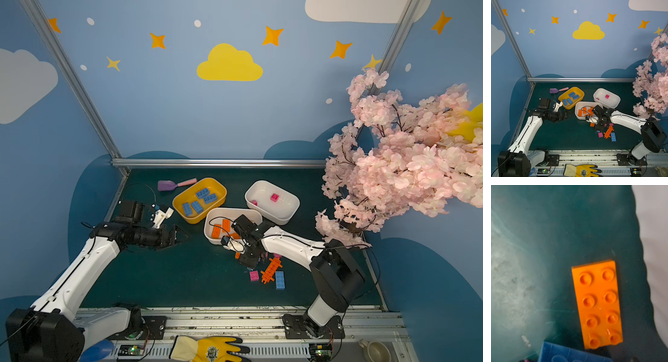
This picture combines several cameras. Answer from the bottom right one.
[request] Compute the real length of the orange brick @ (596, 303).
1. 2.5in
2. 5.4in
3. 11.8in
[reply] 1
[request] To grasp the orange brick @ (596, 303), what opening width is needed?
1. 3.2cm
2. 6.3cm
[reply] 1
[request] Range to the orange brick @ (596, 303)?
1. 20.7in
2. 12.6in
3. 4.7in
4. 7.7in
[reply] 3
